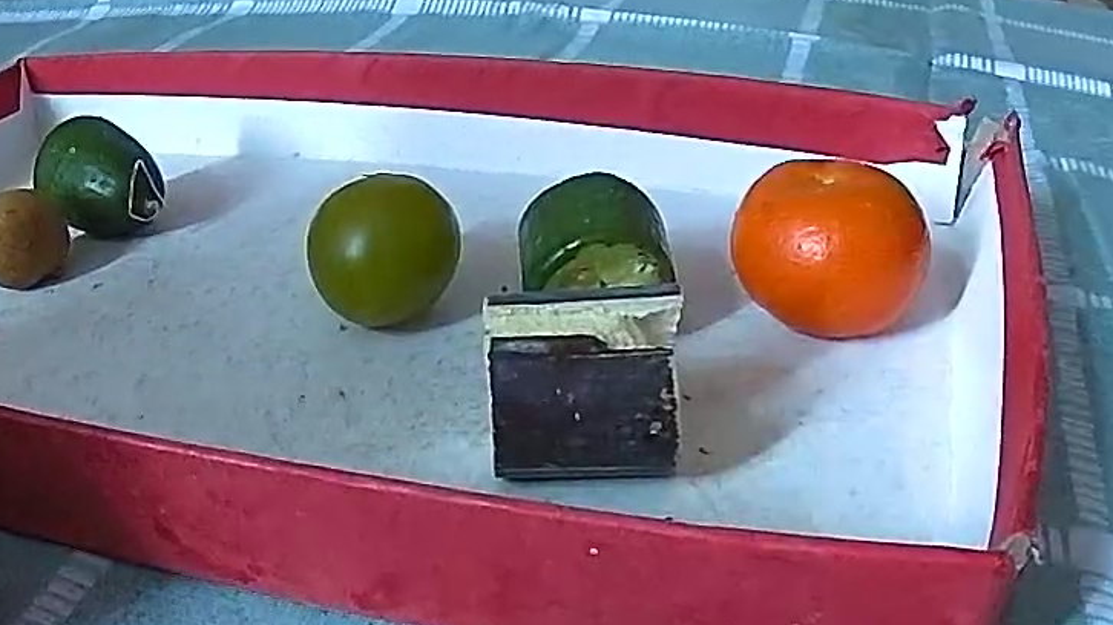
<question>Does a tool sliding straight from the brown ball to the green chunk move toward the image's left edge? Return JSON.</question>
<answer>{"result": "no"}</answer>
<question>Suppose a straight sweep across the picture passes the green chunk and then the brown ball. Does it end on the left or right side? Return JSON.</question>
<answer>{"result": "left"}</answer>
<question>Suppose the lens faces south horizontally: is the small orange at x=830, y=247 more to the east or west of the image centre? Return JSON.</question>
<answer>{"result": "west"}</answer>
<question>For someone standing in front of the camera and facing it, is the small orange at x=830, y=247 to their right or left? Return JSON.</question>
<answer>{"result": "left"}</answer>
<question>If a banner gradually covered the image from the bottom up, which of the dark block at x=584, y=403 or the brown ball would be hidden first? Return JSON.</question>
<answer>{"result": "the dark block"}</answer>
